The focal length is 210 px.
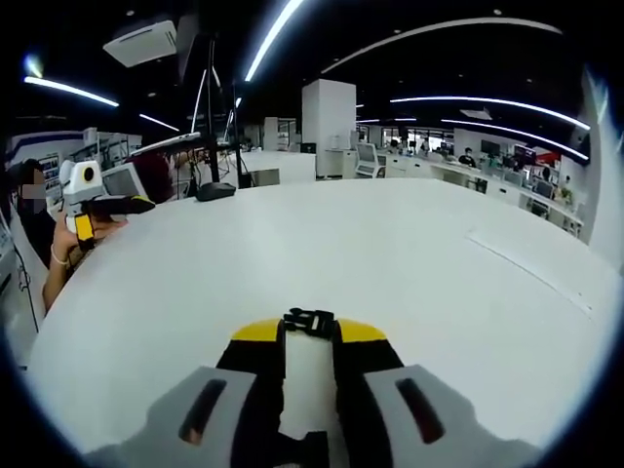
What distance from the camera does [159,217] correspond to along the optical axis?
1.100 ft

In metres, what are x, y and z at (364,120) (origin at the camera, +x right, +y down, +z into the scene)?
(1.472, -3.156, 4.980)

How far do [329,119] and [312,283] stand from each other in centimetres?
478.0

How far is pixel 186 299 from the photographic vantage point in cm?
14.1

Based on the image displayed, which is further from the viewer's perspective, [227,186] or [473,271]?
[227,186]

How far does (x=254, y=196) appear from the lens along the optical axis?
0.44 meters

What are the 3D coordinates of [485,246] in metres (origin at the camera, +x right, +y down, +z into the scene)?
(0.246, 0.018, 0.213)

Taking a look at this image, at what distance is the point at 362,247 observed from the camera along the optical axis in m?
0.22

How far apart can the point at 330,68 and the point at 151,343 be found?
15.838 feet

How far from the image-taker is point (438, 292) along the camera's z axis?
0.14 m

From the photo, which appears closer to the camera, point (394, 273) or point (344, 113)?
point (394, 273)

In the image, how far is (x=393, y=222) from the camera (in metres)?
0.29

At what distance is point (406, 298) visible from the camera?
0.14 meters

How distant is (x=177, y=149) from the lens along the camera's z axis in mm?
629

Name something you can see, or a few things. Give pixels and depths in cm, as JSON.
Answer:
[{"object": "black buckle", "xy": [308, 322], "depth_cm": 12.5}]

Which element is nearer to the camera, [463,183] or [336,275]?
[336,275]

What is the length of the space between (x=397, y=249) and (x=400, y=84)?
216.59 inches

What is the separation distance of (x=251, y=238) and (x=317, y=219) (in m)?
0.10
